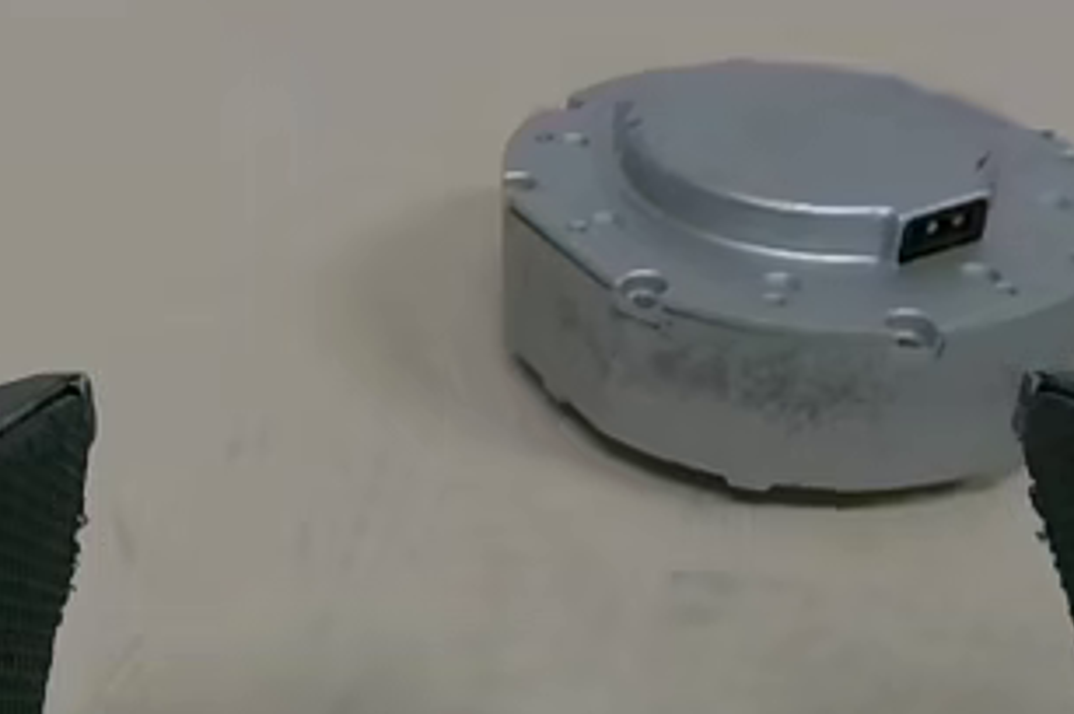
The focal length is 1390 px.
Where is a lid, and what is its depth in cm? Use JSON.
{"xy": [809, 173], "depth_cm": 19.2}
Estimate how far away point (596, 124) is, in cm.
21.8
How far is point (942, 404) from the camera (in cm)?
18.0
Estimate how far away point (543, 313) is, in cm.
20.2
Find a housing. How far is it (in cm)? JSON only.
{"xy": [820, 274], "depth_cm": 18.3}
